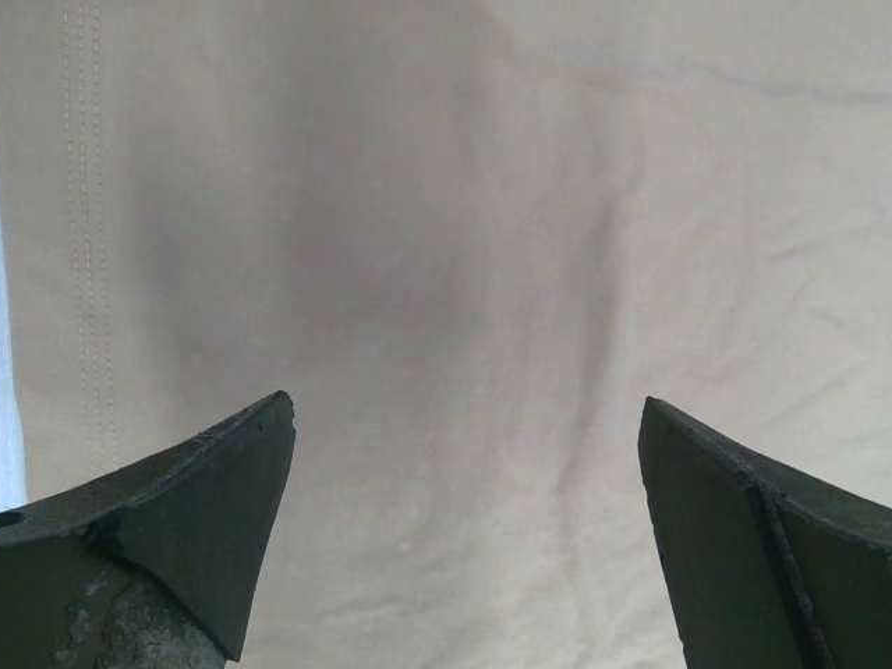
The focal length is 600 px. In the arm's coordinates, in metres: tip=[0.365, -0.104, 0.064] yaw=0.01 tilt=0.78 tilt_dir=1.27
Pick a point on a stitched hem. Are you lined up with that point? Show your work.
Stitched hem: at (84, 251)
Spot straight below the gripper: (416, 368)
Offset right in the picture ≈ -0.094 m
Offset up in the picture ≈ 0.037 m
Picture right, in the arm's axes = (cos(yaw), sin(yaw)) = (cos(0.01), sin(0.01)) = (1.000, 0.010)
Picture up, in the arm's axes = (-sin(yaw), cos(yaw)) = (-0.010, 1.000)
Move = offset right * picture right + offset up * picture up = -0.094 * (1.000, 0.010) + 0.037 * (-0.010, 1.000) = (-0.094, 0.036) m
New position = tip + move = (0.365, -0.104) + (-0.094, 0.036) = (0.271, -0.068) m
Distance to move = sqrt((-0.094)^2 + 0.036^2) = 0.101 m
Lined up (within 0.02 m)? 0.101 >= 0.02, so no
